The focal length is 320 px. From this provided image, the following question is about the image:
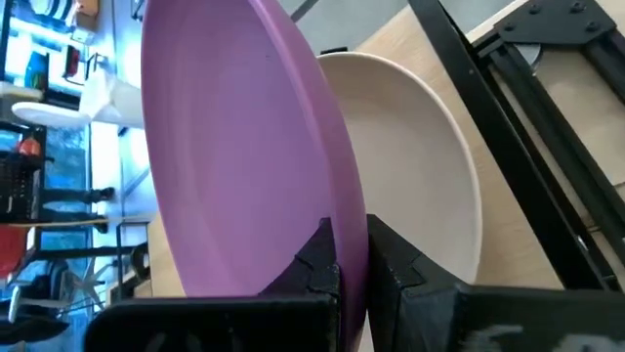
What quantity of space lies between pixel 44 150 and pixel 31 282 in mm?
1306

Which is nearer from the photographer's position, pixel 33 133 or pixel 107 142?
pixel 33 133

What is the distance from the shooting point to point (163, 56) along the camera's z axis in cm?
17.1

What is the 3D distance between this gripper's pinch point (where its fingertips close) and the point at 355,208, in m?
0.037

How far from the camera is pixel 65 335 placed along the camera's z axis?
2.670 metres

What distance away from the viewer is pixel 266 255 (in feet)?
0.490

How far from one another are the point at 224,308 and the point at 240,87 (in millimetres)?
123

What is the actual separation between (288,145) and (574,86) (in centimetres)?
26.6

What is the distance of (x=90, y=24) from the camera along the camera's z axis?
13.448ft

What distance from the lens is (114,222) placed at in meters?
3.030

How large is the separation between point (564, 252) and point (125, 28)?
4489 millimetres

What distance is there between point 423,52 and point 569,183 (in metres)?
0.170

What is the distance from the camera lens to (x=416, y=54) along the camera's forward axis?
0.632 ft

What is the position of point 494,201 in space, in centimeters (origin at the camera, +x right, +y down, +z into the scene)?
(8.8, 1.3, 15.8)

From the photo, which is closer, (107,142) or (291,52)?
(291,52)

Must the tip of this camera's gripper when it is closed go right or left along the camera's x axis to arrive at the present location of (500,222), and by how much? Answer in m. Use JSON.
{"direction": "right", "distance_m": 0.079}

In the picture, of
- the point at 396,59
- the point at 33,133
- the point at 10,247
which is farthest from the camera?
the point at 33,133

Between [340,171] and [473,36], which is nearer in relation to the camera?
[340,171]

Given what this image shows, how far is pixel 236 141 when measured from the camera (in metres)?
0.156

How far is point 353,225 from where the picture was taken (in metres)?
0.073

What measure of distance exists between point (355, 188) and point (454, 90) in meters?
0.131

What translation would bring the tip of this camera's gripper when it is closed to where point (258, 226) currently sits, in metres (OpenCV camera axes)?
(-0.039, 0.005, 0.043)

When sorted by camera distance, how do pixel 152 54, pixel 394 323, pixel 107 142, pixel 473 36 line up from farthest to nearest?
pixel 107 142 → pixel 473 36 → pixel 152 54 → pixel 394 323

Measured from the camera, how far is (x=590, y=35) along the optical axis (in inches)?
9.30

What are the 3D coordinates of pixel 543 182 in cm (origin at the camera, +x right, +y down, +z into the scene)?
(8.7, 0.2, 12.1)

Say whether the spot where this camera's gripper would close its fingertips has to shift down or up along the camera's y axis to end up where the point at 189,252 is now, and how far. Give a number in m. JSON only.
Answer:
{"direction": "down", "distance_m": 0.027}

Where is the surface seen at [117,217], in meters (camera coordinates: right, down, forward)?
(-1.992, 0.409, 3.119)
